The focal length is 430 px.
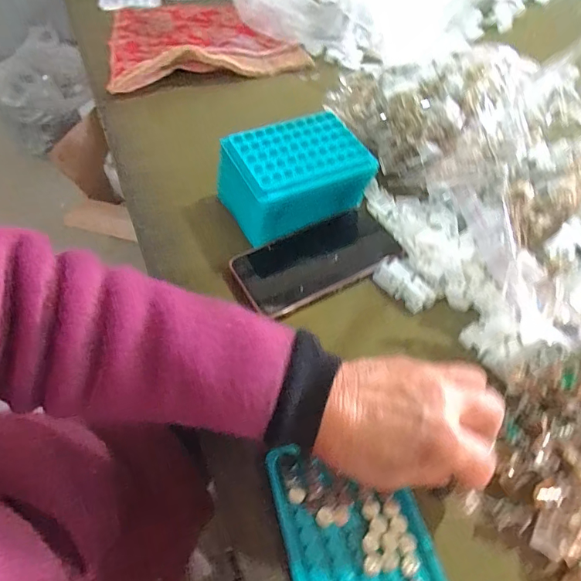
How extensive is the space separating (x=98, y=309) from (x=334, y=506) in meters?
0.208

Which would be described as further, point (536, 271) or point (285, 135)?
point (285, 135)

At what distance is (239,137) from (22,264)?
0.784ft

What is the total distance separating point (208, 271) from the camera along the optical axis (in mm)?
434

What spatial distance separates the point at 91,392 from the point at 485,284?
33.6 centimetres

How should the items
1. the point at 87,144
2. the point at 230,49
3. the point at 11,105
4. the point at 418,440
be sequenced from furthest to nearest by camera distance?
the point at 11,105
the point at 87,144
the point at 230,49
the point at 418,440

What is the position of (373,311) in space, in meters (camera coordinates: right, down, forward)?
(0.079, 0.020, 0.408)

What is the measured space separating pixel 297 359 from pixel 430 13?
38.44 inches

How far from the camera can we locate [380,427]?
0.245 metres

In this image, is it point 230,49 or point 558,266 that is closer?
point 558,266

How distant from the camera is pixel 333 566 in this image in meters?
0.287

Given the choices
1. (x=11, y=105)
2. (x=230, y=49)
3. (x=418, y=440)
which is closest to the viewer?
(x=418, y=440)

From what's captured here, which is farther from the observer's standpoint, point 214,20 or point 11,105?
point 11,105

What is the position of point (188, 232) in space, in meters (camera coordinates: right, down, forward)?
(-0.106, -0.059, 0.445)

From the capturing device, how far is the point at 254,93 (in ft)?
2.062

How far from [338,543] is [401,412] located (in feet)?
0.377

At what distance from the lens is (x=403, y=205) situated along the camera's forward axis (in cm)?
46.7

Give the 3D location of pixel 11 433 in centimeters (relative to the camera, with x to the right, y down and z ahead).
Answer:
(-24.6, 12.6, 38.0)

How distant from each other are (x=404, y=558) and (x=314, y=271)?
0.294 meters

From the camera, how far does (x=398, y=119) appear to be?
0.471m

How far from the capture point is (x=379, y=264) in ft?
1.378

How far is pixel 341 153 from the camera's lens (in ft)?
1.375

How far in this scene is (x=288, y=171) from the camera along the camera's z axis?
0.398 meters
